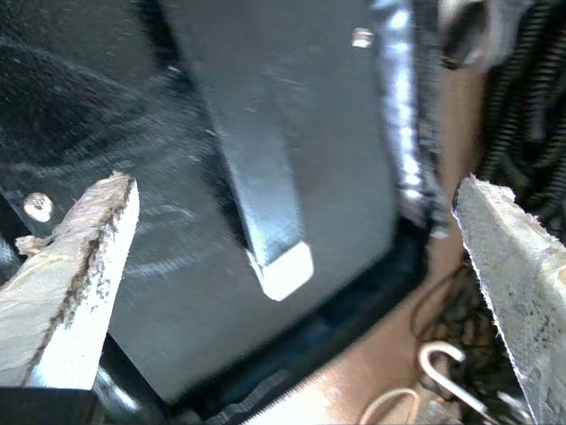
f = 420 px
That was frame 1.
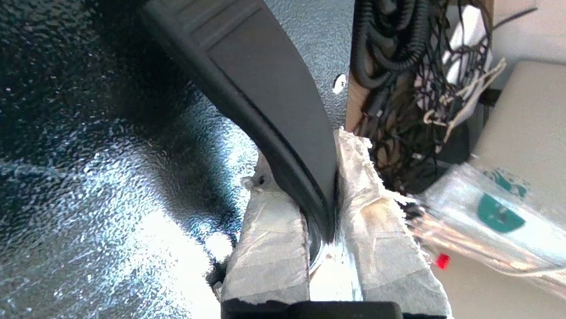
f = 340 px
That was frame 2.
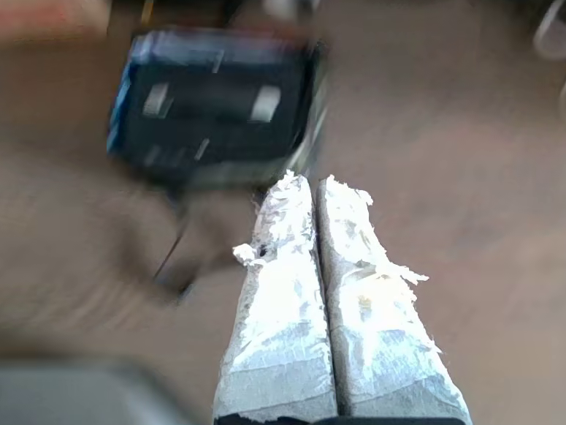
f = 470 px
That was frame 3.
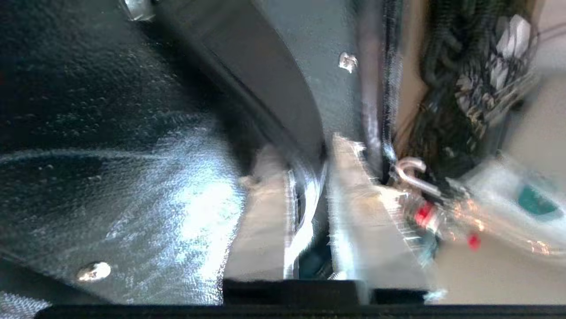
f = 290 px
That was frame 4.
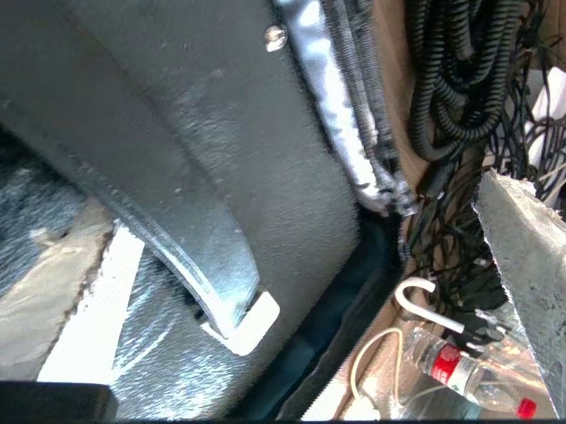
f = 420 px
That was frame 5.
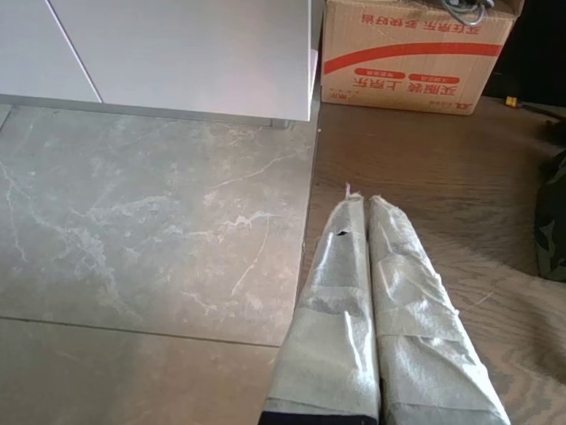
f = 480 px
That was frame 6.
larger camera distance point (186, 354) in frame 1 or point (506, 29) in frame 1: point (506, 29) in frame 1
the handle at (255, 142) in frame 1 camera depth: 166 mm
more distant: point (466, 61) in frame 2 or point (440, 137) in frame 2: point (440, 137) in frame 2
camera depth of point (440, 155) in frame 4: 804 mm
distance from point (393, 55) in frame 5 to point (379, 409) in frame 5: 592 mm
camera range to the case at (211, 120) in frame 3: 690 mm
